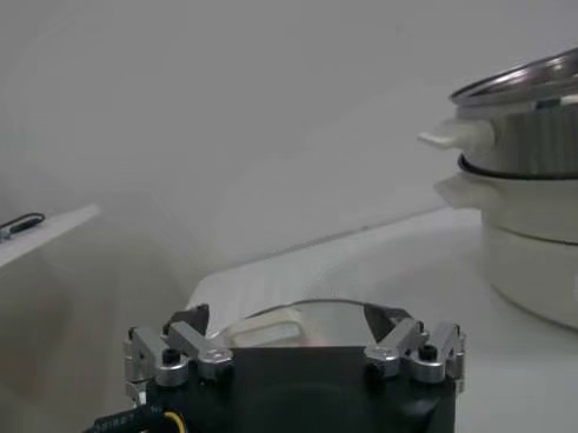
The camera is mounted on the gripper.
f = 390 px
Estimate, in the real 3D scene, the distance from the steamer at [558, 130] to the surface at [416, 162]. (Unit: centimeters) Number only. 42.4
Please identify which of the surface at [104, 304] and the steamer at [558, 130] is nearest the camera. steamer at [558, 130]
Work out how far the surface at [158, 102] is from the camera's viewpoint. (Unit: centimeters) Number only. 69.1
